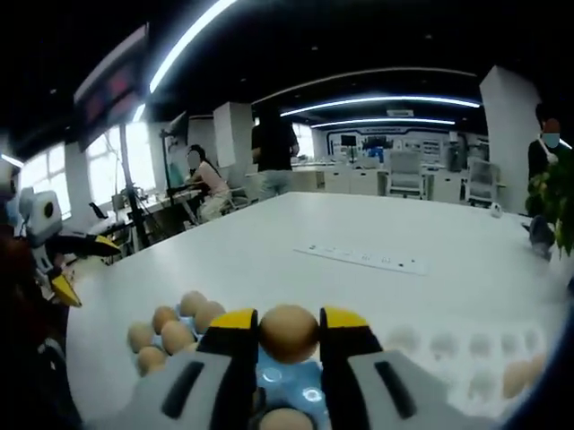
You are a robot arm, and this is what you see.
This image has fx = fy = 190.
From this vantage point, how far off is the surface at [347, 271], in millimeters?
about 321 millimeters
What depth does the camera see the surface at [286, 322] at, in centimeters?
about 9.2 centimeters
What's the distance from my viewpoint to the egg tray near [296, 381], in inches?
about 5.0 inches
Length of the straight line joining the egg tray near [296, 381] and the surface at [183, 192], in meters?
about 2.223 meters
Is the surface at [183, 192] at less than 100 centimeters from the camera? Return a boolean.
false
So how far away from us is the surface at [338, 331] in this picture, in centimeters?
about 7.5 centimeters
